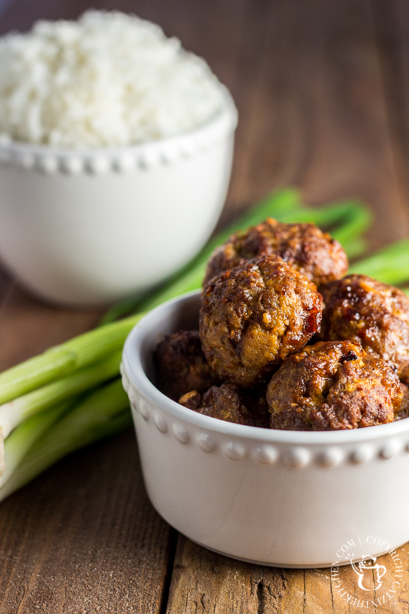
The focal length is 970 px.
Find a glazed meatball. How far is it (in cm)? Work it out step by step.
Position in the image: (286, 247)
Opposite edges: (216, 249), (345, 254)
Apparent span = √((345 − 216)² + (254 − 249)²) = 129 px
Actual span ≈ 3.9 cm
Depth = focal length × actual span / apparent span = 970 × 3.9 / 129 = 29.3 cm
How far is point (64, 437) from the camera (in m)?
0.314
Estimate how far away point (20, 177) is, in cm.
36.2
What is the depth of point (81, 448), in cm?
32.5
